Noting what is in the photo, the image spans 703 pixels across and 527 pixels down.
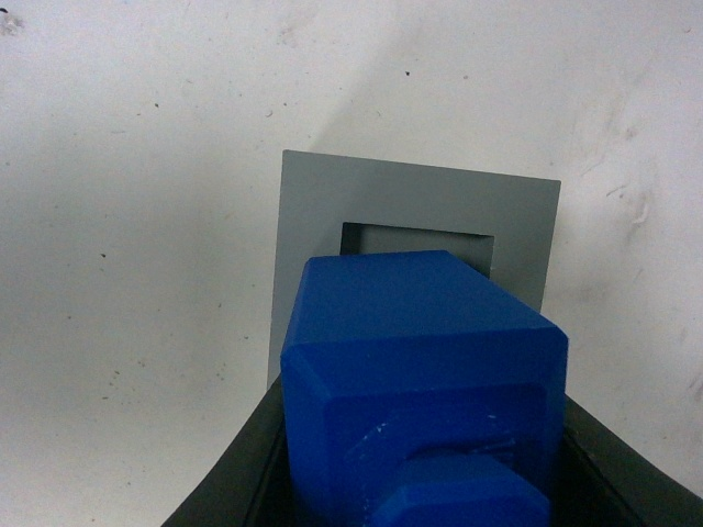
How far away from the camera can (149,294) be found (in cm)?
20.9

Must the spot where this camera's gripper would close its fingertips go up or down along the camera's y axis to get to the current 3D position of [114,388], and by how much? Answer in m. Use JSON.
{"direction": "down", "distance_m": 0.036}

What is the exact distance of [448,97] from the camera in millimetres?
212

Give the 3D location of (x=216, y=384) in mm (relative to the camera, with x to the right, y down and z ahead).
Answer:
(-68, 58, 219)

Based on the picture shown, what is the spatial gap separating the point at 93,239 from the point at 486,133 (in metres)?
0.195

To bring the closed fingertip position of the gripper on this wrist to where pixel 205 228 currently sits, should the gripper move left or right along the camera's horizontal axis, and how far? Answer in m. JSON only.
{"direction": "left", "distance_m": 0.078}

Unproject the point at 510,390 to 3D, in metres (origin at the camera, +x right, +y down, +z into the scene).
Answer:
(0.023, 0.018, 0.064)

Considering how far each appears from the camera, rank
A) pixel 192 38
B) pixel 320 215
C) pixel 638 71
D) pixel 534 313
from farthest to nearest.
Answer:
pixel 638 71 > pixel 192 38 > pixel 320 215 > pixel 534 313

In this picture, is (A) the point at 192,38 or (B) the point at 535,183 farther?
(A) the point at 192,38

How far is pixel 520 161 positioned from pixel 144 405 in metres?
0.224

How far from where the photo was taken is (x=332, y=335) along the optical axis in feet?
0.221

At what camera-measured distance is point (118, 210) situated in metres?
0.203

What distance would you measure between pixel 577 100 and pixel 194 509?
23.8cm

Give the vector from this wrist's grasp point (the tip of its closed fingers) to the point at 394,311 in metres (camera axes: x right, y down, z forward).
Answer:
(0.000, -0.015, -0.022)

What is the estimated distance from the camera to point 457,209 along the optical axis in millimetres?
139

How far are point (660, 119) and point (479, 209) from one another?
156 millimetres

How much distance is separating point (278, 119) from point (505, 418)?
180mm

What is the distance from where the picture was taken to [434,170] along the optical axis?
0.451 ft

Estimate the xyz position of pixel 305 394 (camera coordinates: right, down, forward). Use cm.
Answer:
(-0.7, 1.8, 6.3)

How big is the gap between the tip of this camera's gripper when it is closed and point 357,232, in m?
0.057

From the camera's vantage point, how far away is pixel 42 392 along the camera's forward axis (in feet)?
0.689

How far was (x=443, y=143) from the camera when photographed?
214 mm

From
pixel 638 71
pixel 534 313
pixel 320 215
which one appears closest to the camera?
pixel 534 313

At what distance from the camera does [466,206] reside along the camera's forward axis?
0.458ft

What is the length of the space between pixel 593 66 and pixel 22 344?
0.310 meters

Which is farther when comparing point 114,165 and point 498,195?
point 114,165
